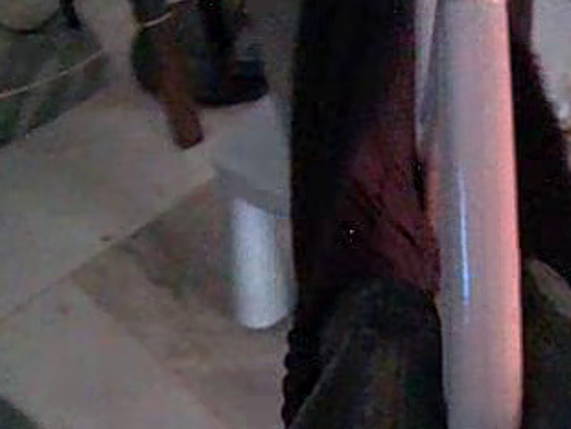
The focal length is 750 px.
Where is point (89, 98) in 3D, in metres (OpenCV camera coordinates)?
(-0.306, -0.184, 1.256)

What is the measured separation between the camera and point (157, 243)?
104.0cm

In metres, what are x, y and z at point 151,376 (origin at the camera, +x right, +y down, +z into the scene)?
(-0.155, 0.193, 0.914)

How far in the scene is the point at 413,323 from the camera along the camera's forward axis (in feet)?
0.229

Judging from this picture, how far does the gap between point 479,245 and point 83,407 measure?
89.8 cm

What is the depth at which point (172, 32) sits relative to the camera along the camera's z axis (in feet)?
3.349

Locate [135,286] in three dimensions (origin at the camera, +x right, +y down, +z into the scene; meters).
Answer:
(-0.189, 0.093, 1.000)

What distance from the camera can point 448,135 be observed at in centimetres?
7.0

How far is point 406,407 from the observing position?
0.204 feet

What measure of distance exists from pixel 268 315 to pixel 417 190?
2.714 ft

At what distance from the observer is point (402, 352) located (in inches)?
2.62

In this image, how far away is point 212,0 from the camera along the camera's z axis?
1.172 metres

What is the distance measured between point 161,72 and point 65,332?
1.195ft

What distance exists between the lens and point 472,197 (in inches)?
2.62

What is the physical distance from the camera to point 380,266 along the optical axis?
10.2 centimetres
